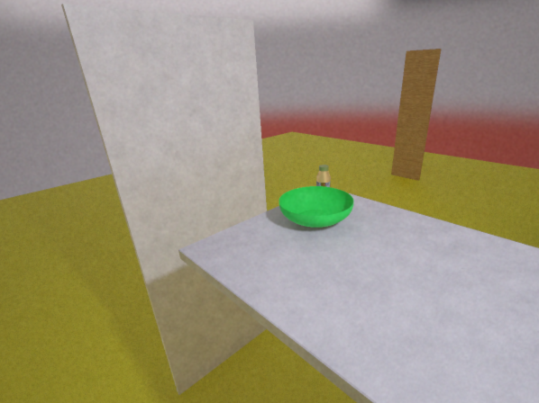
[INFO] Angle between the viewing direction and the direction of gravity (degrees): 67
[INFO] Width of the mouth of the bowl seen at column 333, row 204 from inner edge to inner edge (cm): 20.7
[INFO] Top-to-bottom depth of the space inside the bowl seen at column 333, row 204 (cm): 5.8
